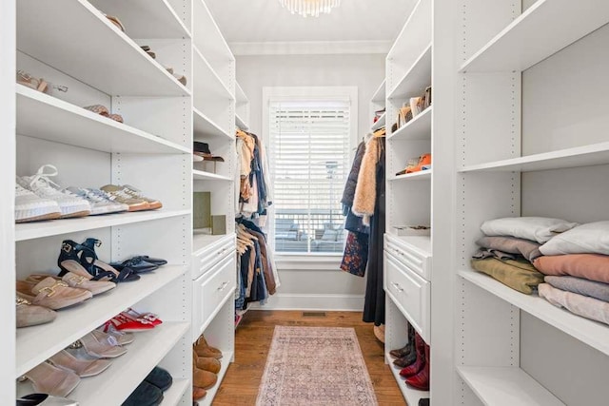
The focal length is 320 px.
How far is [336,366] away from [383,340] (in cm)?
47

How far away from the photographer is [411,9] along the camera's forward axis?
8.48 feet

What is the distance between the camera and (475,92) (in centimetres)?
137

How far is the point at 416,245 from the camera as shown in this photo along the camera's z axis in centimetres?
174

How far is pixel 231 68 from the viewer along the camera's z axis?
7.47 ft

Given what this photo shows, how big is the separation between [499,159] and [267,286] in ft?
6.63

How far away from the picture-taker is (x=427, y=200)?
2295 millimetres

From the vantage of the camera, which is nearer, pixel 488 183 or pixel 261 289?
pixel 488 183

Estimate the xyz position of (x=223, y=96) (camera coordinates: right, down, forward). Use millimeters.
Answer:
(-552, -723, 2178)

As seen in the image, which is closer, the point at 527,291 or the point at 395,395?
the point at 527,291

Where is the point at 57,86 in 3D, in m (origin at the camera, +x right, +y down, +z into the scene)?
(-0.89, -0.42, 1.15)

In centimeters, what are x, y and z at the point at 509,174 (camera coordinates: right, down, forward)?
(87, -12, 137)

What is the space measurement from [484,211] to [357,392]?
50.8 inches

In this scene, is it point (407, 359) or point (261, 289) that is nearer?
point (407, 359)

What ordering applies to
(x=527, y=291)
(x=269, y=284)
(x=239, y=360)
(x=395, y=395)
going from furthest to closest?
(x=269, y=284) → (x=239, y=360) → (x=395, y=395) → (x=527, y=291)

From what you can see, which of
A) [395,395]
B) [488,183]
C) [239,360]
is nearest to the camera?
[488,183]

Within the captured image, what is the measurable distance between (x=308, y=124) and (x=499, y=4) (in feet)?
6.67

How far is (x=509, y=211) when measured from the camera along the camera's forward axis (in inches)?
53.9

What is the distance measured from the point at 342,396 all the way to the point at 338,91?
2.58m

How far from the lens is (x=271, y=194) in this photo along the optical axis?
114 inches

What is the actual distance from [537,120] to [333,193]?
81.9 inches

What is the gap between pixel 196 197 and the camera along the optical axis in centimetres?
210

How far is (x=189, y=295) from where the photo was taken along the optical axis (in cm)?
146
